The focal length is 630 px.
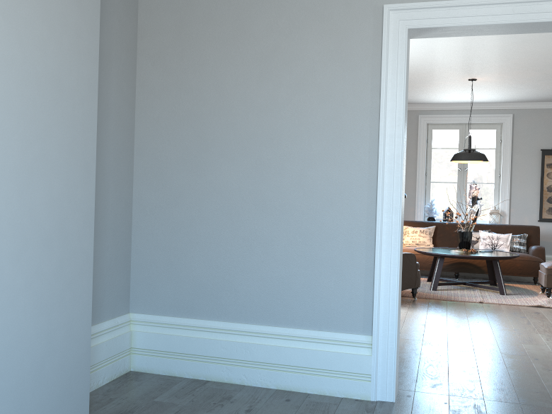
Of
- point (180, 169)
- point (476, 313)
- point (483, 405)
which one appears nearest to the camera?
point (483, 405)

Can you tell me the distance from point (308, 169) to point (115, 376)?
1691 millimetres

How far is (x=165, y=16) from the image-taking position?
388cm

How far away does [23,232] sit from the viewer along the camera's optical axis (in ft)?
8.12

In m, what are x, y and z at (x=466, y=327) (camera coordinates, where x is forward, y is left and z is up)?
(5.76, -1.72, -1.09)

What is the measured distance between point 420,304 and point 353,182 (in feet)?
12.3

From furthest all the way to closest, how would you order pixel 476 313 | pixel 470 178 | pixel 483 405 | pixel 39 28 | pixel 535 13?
pixel 470 178
pixel 476 313
pixel 483 405
pixel 535 13
pixel 39 28

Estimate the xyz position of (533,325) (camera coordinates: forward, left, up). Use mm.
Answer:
(5966, -2394, -1105)

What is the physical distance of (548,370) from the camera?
436 cm

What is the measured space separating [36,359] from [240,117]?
72.4 inches

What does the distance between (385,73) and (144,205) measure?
1.66 metres

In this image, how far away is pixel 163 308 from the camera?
389 centimetres

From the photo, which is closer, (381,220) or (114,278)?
(381,220)

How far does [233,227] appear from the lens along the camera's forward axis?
12.4 feet

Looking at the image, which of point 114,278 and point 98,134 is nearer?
point 98,134

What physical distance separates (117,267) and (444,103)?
7.82 meters

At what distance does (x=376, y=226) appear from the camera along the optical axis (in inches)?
138

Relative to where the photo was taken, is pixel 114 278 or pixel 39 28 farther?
pixel 114 278

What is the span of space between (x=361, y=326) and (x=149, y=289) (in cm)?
133

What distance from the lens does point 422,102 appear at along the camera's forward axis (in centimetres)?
1028

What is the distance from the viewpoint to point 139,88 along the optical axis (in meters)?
3.93

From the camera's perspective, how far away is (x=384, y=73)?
3500mm

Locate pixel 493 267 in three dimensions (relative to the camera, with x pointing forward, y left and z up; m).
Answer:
(8.58, -2.91, -0.82)
